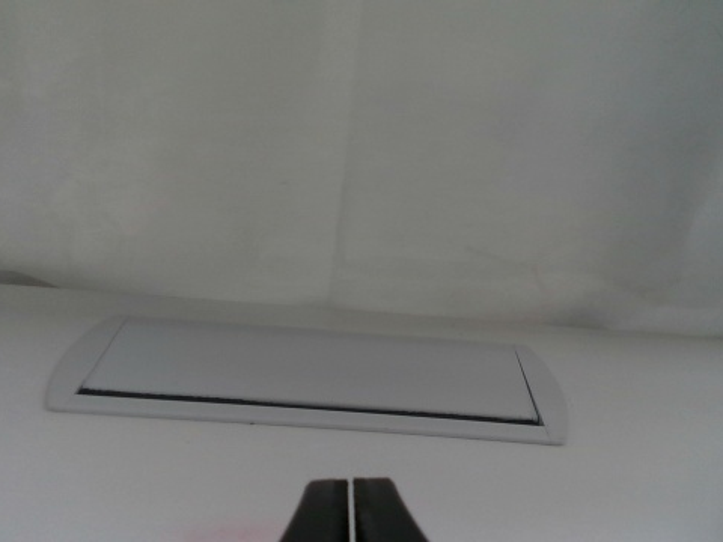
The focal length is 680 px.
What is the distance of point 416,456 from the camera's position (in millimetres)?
408

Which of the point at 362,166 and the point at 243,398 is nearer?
the point at 243,398

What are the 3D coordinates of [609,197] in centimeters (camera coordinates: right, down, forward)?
(19.2, -5.7, 52.9)

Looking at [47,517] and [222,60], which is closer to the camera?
[47,517]

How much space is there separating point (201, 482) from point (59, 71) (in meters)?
0.309

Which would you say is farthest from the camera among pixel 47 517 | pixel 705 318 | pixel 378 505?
pixel 705 318

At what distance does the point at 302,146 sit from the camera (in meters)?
0.509

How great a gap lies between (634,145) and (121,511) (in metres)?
0.422

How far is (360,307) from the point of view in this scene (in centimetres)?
57.9

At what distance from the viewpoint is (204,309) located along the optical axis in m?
0.559

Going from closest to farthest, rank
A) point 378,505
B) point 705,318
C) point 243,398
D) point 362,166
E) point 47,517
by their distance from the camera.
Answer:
point 378,505
point 47,517
point 243,398
point 362,166
point 705,318

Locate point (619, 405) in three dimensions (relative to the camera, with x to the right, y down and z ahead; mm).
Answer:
(181, 95, 479)

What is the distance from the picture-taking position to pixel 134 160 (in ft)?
1.708

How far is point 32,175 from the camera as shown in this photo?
53.2 cm

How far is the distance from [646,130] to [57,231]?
1.518ft

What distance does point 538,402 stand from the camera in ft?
1.547

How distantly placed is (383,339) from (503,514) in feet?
0.613

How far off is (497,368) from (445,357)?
4.0 centimetres

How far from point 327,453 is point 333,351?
4.56 inches

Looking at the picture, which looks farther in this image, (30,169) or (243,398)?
(30,169)

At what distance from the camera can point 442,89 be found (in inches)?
19.21

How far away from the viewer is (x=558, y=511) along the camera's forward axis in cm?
37.9

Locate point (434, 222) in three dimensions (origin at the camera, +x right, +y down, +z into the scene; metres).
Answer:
(0.058, -0.039, 0.540)
